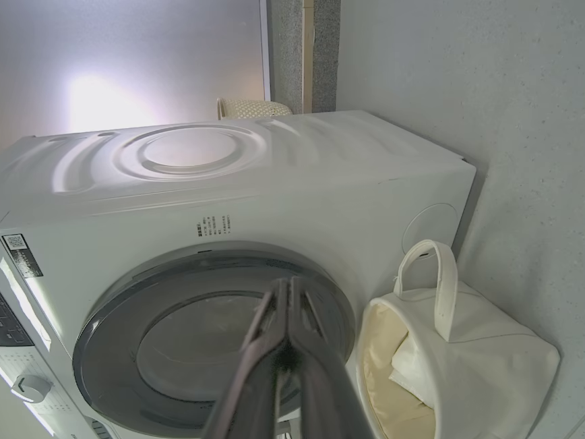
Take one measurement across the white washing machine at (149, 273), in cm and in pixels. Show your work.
Actual size ≈ 91.8 cm
Edge pixels: (5, 379), (368, 114)
Size in the image = sqrt((368 - 5)^2 + (379 - 114)^2) = 449 px
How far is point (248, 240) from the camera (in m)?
0.50
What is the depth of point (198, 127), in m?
0.72
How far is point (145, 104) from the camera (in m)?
1.20
